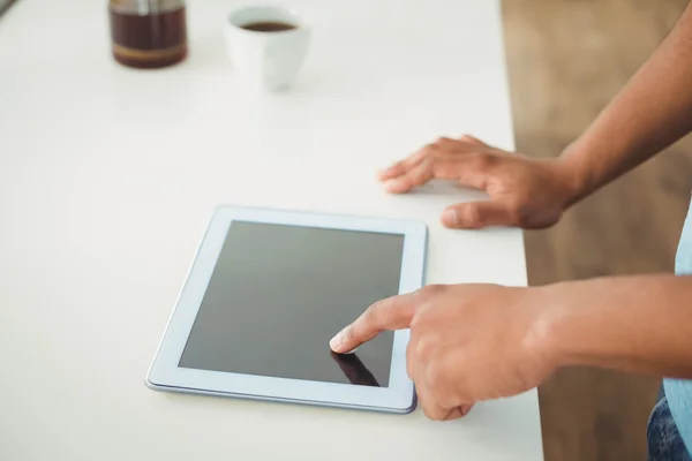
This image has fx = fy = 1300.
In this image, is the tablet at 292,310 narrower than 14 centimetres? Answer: no
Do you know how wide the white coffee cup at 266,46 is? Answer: 7.8 centimetres
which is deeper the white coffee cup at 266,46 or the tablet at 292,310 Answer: the white coffee cup
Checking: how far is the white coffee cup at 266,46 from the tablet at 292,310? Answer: 33.5 centimetres
